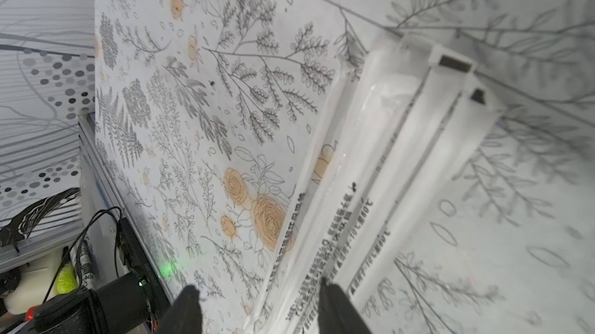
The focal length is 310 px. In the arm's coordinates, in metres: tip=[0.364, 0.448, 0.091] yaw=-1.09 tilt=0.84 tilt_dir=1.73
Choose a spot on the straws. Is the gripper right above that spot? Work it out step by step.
Straws: at (374, 159)
Going straight down, the gripper lands at: (380, 215)
Error right in the image ≈ -0.004 m
Error up in the image ≈ 0.025 m
Image right, in the arm's axes = (cos(yaw), sin(yaw)) = (cos(-1.09), sin(-1.09)) = (0.462, -0.887)
Image up, in the arm's axes = (-sin(yaw), cos(yaw)) = (0.887, 0.462)
Move = error right · image right + error up · image up = -0.004 · (0.462, -0.887) + 0.025 · (0.887, 0.462) = (0.020, 0.015) m
Target = tip + move = (0.364, 0.448) + (0.020, 0.015) = (0.384, 0.463) m
Distance to move = √(0.020² + 0.015²) = 0.025 m
Lined up (within 0.02 m)? 0.025 ≥ 0.02, so no
